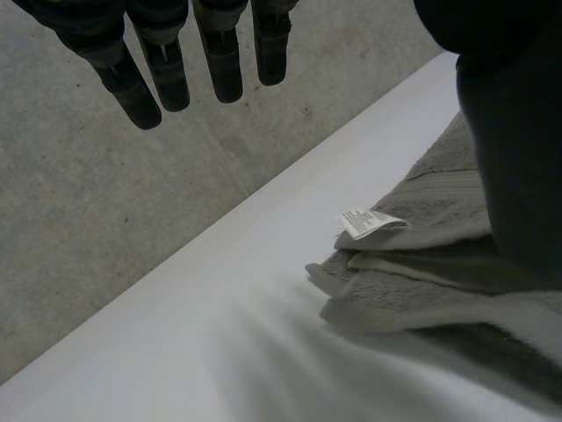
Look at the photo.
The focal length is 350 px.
Which one is closer up, pixel (349, 51) or pixel (305, 183)?
pixel (305, 183)
Between pixel (286, 113) and pixel (65, 128), what's the distance in centimetres? No need to be exact. Digits only.
41
Estimate the real-world distance between pixel (193, 376) and pixel (349, 51). Report lengths in centimetres. No need to be exact. Digits only.
74
